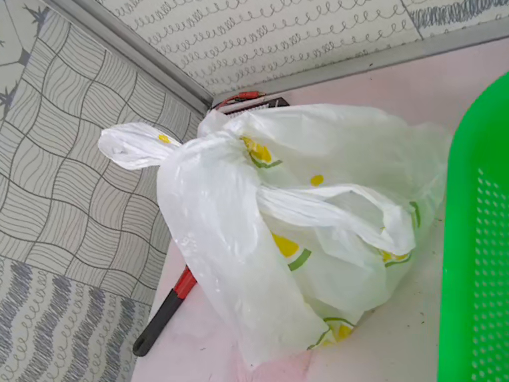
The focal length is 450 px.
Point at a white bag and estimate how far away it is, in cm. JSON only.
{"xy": [300, 196], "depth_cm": 30.5}
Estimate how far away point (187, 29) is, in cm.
62.0
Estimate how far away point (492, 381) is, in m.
0.304
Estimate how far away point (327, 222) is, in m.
0.294
